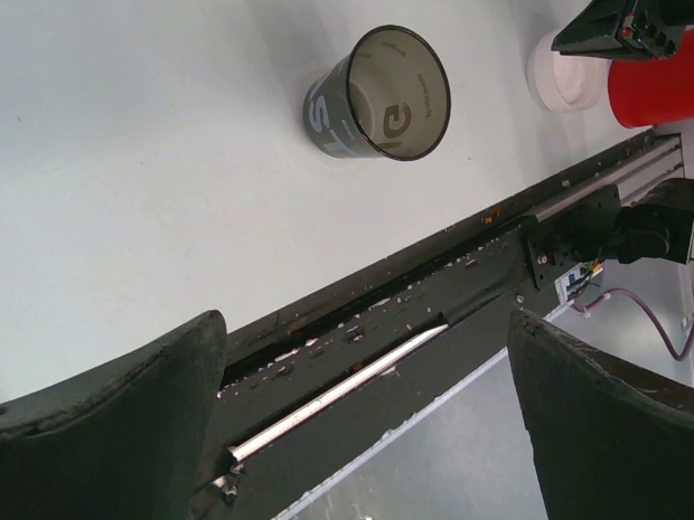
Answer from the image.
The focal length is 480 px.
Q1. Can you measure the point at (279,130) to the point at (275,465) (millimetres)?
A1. 264 millimetres.

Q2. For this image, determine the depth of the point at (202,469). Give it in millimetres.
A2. 353 millimetres.

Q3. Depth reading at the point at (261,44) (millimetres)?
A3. 363 millimetres.

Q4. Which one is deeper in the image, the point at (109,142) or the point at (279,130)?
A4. The point at (279,130).

